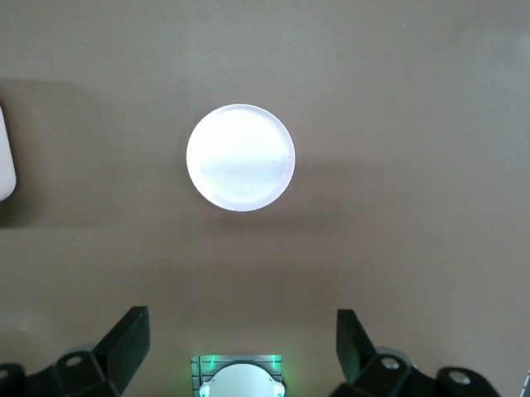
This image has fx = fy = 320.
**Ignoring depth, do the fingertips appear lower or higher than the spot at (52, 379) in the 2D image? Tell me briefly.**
In the 2D image, the fingertips appear higher than the spot at (52, 379).

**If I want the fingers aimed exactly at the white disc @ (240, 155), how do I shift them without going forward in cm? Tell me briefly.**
Shift it 3.2 centimetres to the left and 9.2 centimetres up.

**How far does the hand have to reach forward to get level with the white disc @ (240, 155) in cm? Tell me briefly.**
That'd be 41.0 centimetres.

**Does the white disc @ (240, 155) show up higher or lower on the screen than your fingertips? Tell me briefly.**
In the image, the white disc @ (240, 155) appears higher than the fingertips.

